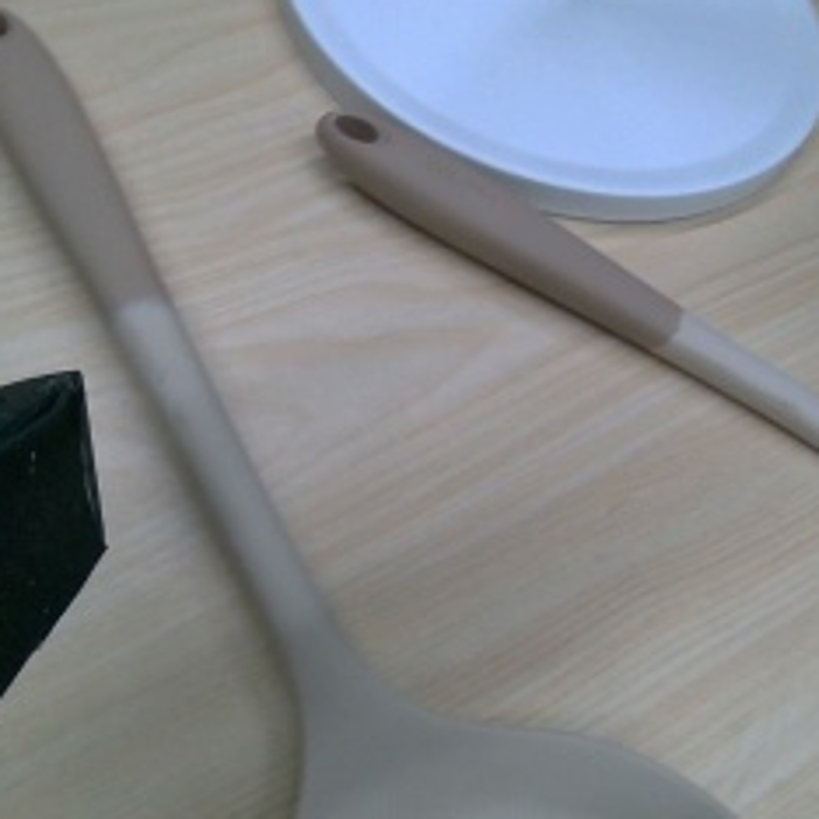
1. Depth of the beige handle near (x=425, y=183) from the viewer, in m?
Looks like 0.217 meters.
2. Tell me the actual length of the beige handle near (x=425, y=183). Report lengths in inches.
I'd say 4.6 inches.
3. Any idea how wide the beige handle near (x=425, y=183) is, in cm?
Probably around 2.1 centimeters.
